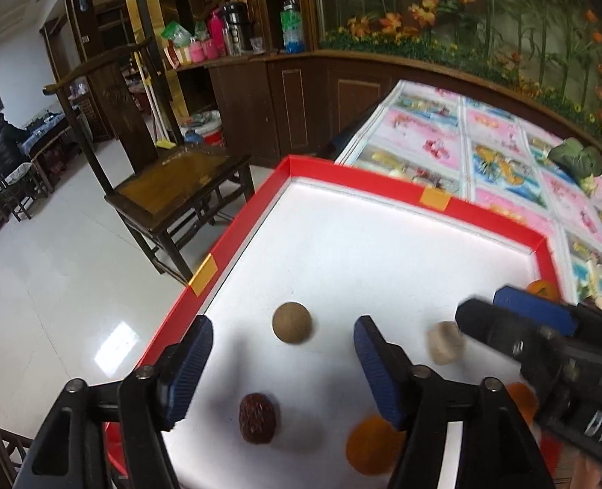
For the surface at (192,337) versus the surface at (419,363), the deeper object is the surface at (419,363).
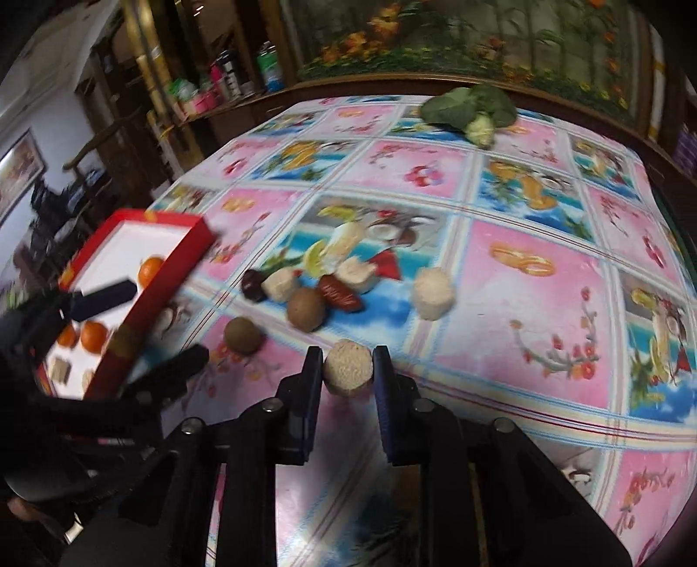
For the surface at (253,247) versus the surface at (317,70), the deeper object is the surface at (317,70).
